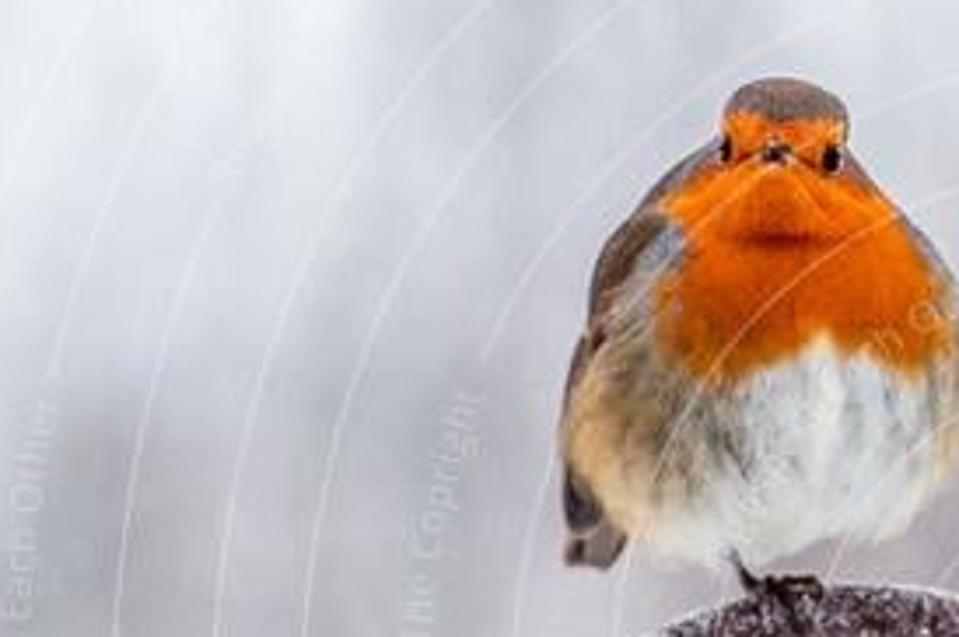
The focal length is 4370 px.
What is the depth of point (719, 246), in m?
0.902
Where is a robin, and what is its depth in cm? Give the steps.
Position in the image: (761, 355)
Endpoints: (705, 558), (831, 96)
Apparent size = √((831 − 705)² + (558 − 96)²) = 479 px
True size ≈ 10.0 cm
Distance = focal length × true size ÷ apparent size = 4370 × 10.0 ÷ 479 = 91.2 cm
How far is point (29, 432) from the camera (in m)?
1.249
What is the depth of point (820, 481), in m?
0.908
